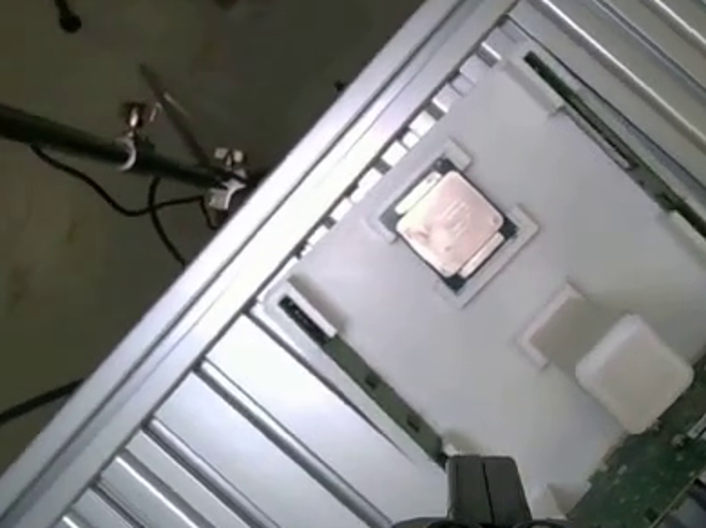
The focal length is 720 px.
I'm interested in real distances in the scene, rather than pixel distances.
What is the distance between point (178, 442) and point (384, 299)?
13.0cm

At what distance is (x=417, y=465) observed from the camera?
0.37 metres

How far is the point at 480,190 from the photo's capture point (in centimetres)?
35.3

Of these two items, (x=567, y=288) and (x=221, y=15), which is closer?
(x=567, y=288)

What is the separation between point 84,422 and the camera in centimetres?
39.0

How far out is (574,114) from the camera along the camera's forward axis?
13.42 inches

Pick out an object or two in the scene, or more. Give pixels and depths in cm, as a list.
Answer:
- processor chip [453, 226]: 34.7 cm
- ram [362, 382]: 34.7 cm
- white tray [567, 254]: 35.4 cm

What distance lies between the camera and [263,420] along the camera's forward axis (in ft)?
1.25

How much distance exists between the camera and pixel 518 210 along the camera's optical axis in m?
0.35

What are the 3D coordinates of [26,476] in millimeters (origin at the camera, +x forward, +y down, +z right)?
(391, 108, -166)

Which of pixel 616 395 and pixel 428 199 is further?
pixel 428 199

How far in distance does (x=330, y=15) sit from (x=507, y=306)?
985 mm

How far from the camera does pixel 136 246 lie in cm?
125.7

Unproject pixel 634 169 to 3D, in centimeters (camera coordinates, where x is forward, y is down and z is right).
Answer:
(34.1, -4.7, 14.1)

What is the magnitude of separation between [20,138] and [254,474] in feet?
0.74

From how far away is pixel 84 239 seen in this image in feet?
4.17

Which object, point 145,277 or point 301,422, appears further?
point 145,277

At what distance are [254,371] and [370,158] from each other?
0.13 meters
